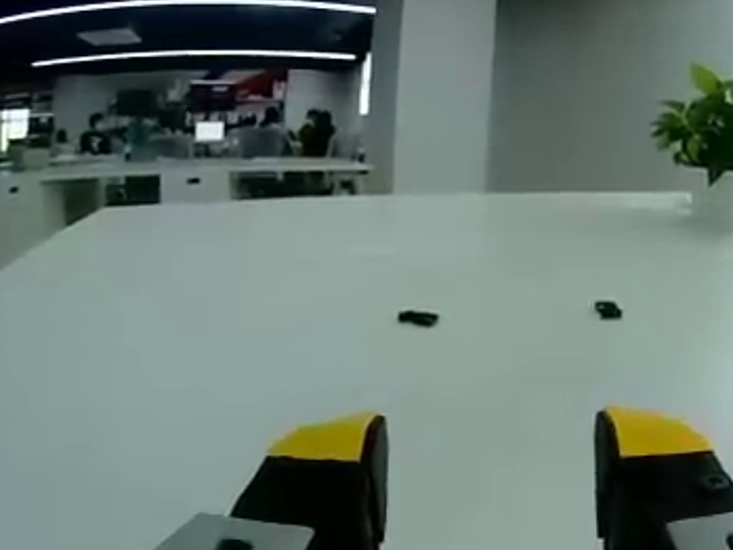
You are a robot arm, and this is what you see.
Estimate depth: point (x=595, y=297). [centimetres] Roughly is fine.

approx. 39 centimetres

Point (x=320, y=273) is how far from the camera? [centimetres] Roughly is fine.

approx. 47 centimetres

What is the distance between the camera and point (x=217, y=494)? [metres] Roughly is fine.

approx. 0.17 metres

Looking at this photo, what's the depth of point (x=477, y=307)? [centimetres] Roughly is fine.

approx. 38 centimetres

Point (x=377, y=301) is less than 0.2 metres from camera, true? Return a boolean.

false

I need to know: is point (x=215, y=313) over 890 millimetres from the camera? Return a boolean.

false

